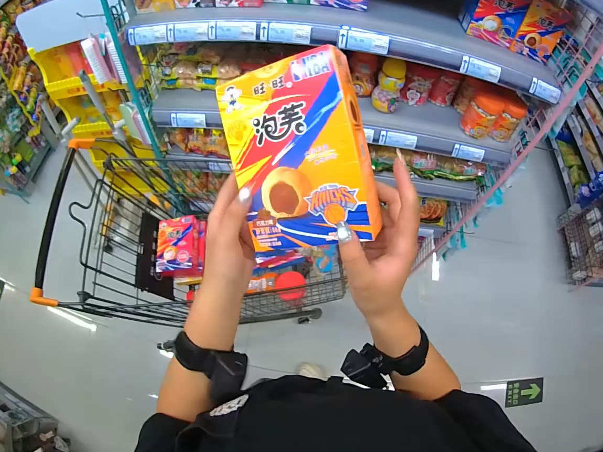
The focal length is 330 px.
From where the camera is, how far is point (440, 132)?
2.443 ft

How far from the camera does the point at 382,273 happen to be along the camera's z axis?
262mm

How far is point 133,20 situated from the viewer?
0.519 metres

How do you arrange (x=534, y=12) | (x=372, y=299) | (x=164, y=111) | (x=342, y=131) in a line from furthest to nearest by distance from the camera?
(x=164, y=111) > (x=534, y=12) > (x=372, y=299) > (x=342, y=131)

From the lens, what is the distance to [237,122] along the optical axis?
0.270 metres

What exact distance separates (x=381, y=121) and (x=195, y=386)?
0.682m

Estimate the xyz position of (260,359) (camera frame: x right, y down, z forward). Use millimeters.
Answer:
(-190, 613, 1392)

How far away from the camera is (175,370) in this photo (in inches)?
12.50

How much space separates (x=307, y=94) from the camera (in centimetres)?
23.8

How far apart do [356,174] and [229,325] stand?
0.210 metres

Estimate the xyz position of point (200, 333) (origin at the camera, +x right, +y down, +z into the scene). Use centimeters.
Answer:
(-10.5, 11.2, 31.4)

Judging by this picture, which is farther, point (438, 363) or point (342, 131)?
point (438, 363)

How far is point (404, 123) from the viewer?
0.744 meters

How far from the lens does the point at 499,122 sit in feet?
2.273

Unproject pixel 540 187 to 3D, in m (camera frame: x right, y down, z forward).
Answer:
(1.655, -0.257, 1.784)

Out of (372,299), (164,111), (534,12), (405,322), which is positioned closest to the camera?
(372,299)

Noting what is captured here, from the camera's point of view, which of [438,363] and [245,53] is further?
[245,53]

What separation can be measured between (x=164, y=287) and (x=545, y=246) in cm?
207.1

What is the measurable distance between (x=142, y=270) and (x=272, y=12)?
71.3 centimetres

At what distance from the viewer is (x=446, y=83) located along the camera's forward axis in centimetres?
72.6

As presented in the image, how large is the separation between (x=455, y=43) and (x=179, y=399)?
2.454 feet

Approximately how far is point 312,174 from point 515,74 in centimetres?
57.2

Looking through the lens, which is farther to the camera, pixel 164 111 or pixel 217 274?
pixel 164 111
